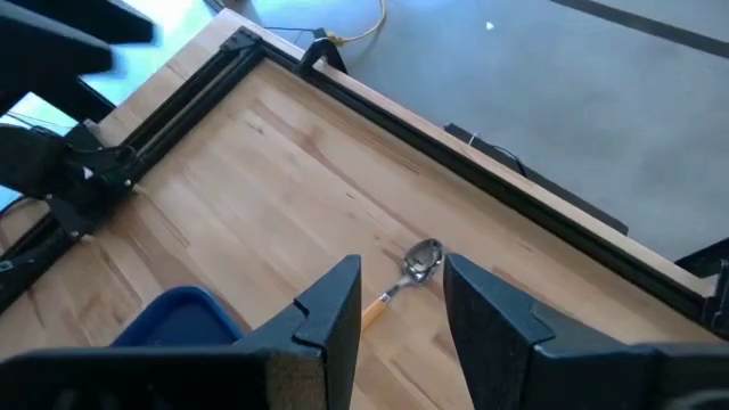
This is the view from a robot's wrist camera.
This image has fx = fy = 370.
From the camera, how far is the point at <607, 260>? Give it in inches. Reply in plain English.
Depth: 16 in.

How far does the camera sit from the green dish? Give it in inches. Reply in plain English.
This image doesn't seem to have a green dish in it.

